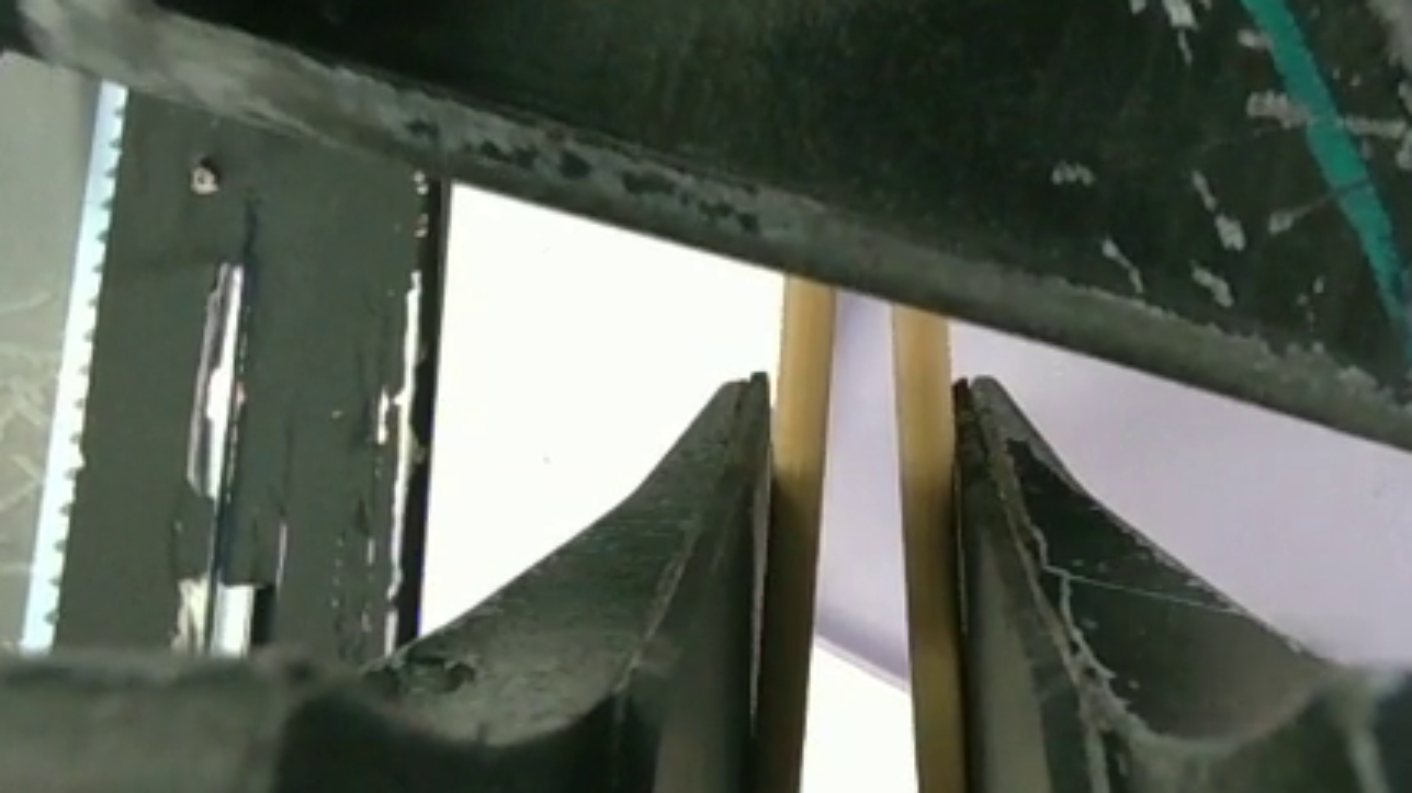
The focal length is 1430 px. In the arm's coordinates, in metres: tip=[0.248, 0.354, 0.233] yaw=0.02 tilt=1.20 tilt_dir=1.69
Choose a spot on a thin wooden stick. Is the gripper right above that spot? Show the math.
Thin wooden stick: pixel (936, 765)
Where the gripper would land: (859, 405)
Error right in the picture ≈ 0.011 m
Error up in the picture ≈ -0.035 m
Picture right, in the arm's axes = (cos(yaw), sin(yaw)) = (cos(0.02), sin(0.02)) = (1.000, 0.020)
Picture up, in the arm's axes = (-sin(yaw), cos(yaw)) = (-0.020, 1.000)
Move = error right × picture right + error up × picture up = 0.011 × (1.000, 0.020) + (-0.035) × (-0.020, 1.000) = (0.012, -0.035) m
New position = tip + move = (0.248, 0.354) + (0.012, -0.035) = (0.260, 0.319) m
Length of the move = √(0.012² + (-0.035)²) = 0.037 m
Lined up (within 0.02 m)? 0.037 ≥ 0.02, so no
